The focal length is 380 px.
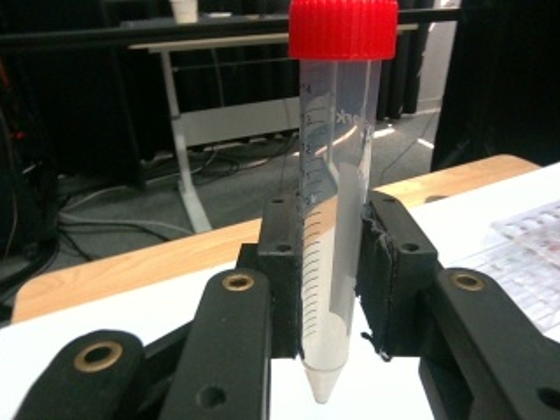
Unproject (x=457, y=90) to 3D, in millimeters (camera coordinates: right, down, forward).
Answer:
(679, -458, 1423)

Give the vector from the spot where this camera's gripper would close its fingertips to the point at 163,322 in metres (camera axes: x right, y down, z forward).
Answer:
(-0.120, 0.096, 0.239)

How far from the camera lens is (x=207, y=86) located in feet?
6.147

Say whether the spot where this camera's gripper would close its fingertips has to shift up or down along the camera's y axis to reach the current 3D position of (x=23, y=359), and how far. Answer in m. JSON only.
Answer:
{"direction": "down", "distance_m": 0.118}

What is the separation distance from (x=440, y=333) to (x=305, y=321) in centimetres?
3.3

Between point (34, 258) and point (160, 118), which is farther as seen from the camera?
point (160, 118)

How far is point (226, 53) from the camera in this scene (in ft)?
6.062

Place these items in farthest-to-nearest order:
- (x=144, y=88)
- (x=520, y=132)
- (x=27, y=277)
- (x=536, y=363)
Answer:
(x=144, y=88) → (x=27, y=277) → (x=520, y=132) → (x=536, y=363)

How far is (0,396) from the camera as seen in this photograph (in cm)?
29.5

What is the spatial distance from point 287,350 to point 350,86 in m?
0.056

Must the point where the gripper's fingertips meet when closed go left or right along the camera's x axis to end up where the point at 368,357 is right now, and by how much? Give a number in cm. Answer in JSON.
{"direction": "right", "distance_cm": 6.0}

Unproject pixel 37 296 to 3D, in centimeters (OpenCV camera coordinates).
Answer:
(-26.1, 9.3, 41.6)

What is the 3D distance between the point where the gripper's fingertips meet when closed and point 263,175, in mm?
1888

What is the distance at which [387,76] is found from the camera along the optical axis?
8.034 feet

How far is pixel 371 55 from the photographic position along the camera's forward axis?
68mm

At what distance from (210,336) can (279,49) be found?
6.988 ft

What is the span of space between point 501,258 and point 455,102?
122.6 centimetres

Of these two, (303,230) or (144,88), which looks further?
(144,88)

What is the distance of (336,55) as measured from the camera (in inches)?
2.64

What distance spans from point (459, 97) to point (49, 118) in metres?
1.727

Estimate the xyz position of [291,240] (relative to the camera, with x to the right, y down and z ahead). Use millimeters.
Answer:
(2, 6, 79)

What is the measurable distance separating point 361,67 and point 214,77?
1.923 m

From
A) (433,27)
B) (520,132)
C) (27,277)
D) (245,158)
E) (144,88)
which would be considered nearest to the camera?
(520,132)

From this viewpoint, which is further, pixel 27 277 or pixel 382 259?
pixel 27 277

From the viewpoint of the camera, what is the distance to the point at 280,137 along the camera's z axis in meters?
2.406

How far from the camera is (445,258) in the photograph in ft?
1.366

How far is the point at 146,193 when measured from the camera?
188.5 centimetres
